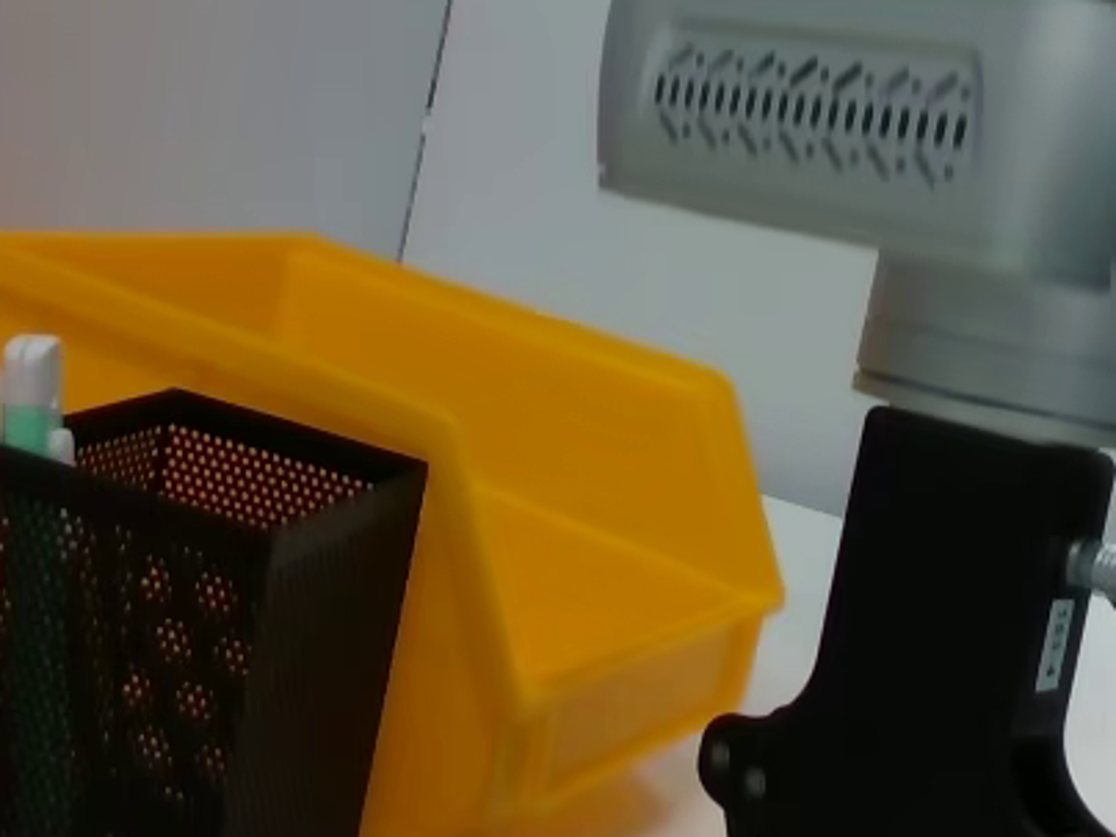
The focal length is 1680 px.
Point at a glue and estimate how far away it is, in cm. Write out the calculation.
Location: (34, 412)
Edge pixels: (35, 335), (35, 454)
Size in the image = 454 - 335 = 119 px
Actual size: about 2.5 cm
Distance = focal length * actual size / size in the image = 1680 * 2.5 / 119 = 35.3 cm
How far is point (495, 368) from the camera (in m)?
0.544
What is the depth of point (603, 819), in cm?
47.4
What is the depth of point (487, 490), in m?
0.545
